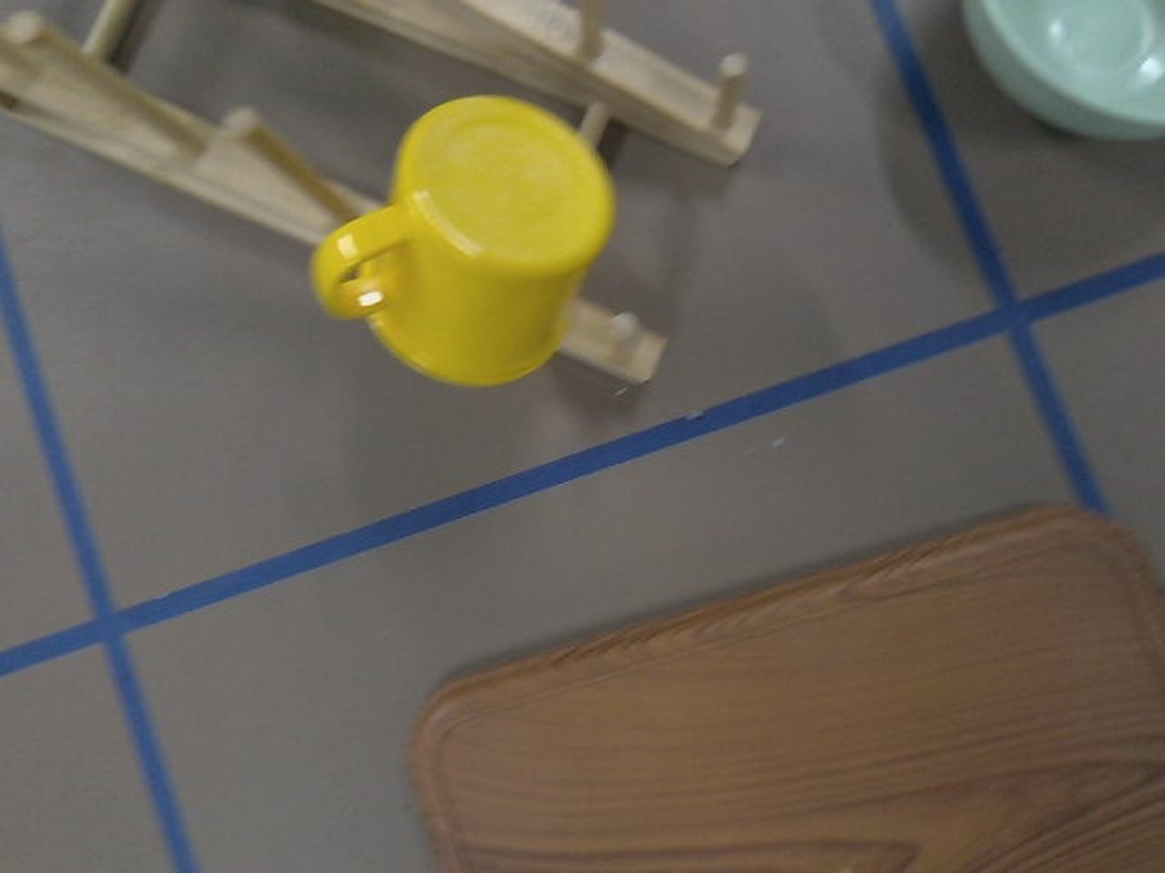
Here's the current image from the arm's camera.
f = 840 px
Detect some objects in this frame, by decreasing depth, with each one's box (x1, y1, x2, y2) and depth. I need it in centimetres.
- mint green bowl: [963, 0, 1165, 140]; 34.0 cm
- brown wooden tray: [413, 509, 1165, 873]; 32.6 cm
- yellow mug: [313, 96, 613, 386]; 24.3 cm

